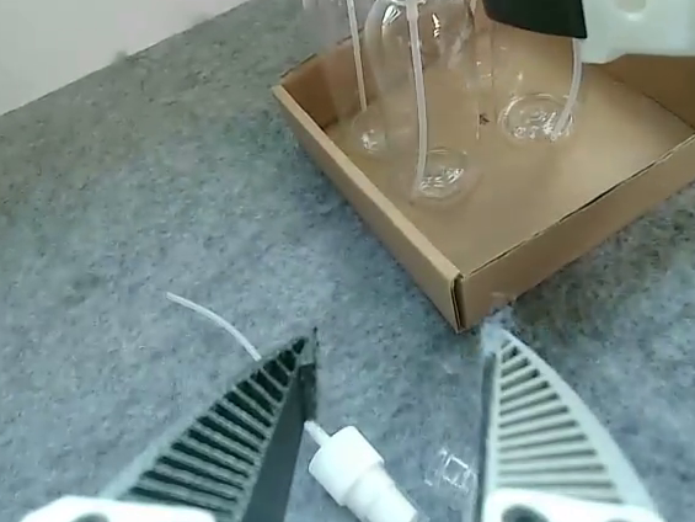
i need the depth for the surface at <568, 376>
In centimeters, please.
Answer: It's roughly 20.8 cm from the lens.
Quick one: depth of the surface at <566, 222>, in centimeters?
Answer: It's 20.0 cm away.
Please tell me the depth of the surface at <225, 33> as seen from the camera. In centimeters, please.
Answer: 39.5 cm, roughly.
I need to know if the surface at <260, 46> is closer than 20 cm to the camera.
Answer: nope
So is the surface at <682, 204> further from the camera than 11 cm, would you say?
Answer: yep
